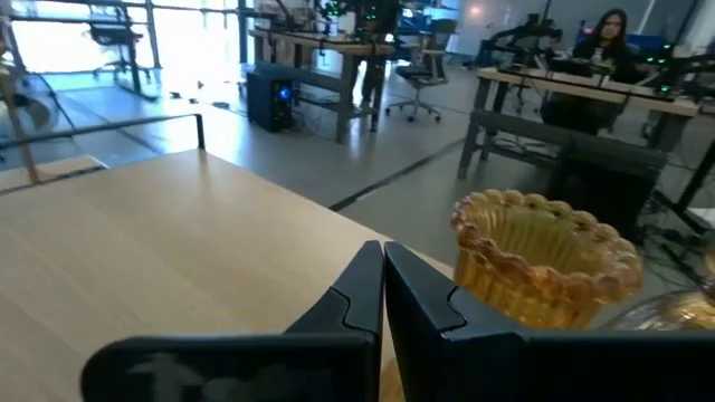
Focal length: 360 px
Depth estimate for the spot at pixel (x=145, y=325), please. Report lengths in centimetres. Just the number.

15.4

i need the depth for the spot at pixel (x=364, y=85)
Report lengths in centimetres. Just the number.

359.3

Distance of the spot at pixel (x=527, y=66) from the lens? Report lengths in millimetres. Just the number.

2714

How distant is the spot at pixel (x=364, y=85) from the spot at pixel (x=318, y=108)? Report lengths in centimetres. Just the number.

51.2

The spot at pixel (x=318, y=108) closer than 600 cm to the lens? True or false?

true

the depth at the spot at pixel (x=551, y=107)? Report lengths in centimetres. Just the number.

261.6

